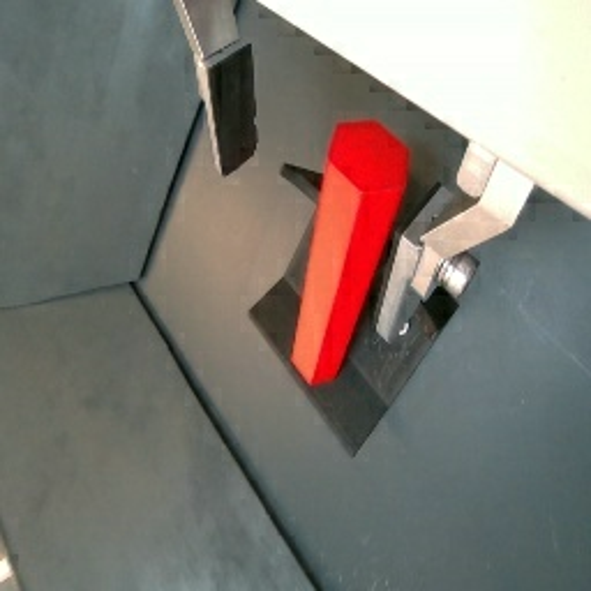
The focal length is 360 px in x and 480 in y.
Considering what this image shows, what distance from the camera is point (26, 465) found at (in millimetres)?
365

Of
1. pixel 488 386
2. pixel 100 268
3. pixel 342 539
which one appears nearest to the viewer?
pixel 488 386

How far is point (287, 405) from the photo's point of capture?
0.334 meters

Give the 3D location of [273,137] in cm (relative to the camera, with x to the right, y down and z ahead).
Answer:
(-1.4, -10.4, 31.6)

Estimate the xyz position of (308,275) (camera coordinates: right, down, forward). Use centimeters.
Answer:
(1.1, -0.9, 21.4)

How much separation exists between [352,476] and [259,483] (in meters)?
0.103

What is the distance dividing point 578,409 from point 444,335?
8.2cm

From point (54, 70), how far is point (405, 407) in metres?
0.380

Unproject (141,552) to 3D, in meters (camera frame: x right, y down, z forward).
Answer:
(-0.138, 0.181, 0.335)

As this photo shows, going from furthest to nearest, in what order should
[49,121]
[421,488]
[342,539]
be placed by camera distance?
[49,121]
[342,539]
[421,488]

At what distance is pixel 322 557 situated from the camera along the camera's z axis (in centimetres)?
32.7

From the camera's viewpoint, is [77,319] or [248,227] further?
[77,319]

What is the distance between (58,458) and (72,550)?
0.071m

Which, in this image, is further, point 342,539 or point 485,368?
point 342,539

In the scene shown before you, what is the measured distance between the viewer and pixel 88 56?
1.071ft

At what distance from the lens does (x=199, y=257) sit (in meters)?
0.377

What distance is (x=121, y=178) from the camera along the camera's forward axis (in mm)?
375

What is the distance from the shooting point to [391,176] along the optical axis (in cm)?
15.8

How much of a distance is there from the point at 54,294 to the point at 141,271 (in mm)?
107

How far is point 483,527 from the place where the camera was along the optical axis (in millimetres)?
252

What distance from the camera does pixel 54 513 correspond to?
0.349m

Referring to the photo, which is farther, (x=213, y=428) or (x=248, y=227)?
(x=213, y=428)

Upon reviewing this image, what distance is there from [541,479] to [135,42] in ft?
1.348
